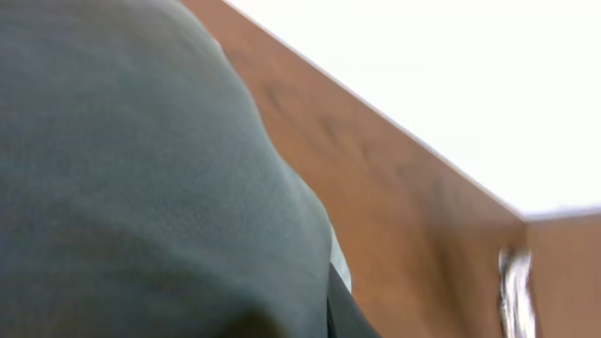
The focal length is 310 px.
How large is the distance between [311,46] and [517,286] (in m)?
0.79

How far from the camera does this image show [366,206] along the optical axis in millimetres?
492

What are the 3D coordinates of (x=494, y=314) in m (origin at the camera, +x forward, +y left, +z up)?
(0.696, -0.442, -0.336)

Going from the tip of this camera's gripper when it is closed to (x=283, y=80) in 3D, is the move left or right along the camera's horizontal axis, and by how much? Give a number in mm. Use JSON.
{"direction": "left", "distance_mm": 27}

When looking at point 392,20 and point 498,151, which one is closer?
point 392,20

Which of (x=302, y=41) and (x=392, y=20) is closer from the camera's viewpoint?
(x=392, y=20)

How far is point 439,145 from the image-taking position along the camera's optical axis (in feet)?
2.30

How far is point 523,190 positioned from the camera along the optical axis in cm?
88.0

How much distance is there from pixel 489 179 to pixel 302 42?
2.156 ft

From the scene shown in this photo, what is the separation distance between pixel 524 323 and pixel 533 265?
0.19m

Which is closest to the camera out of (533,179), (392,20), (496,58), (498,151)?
(392,20)

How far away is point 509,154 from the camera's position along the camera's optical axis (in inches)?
28.49

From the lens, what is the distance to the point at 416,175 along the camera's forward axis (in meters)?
0.61

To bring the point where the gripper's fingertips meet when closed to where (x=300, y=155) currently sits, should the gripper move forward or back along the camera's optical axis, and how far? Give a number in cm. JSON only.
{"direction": "forward", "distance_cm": 33.1}

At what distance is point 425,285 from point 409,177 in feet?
0.66

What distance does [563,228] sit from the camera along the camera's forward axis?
0.83 metres

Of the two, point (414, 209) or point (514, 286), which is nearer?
point (414, 209)

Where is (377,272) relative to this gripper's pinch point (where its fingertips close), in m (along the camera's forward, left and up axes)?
(0.377, -0.116, -0.127)

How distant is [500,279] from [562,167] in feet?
1.04

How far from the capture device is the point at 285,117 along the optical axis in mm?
423

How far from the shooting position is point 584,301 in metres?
0.73

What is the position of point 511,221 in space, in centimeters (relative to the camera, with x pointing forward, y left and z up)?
(89.0, -61.4, -15.2)

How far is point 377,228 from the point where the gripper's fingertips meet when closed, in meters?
0.42

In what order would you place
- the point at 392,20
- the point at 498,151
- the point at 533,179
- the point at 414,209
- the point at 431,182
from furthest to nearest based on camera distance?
the point at 533,179
the point at 498,151
the point at 431,182
the point at 414,209
the point at 392,20

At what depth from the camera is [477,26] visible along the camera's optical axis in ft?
1.39

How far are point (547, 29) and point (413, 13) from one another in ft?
0.61

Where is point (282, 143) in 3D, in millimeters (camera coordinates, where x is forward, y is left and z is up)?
(410, 28, 35)
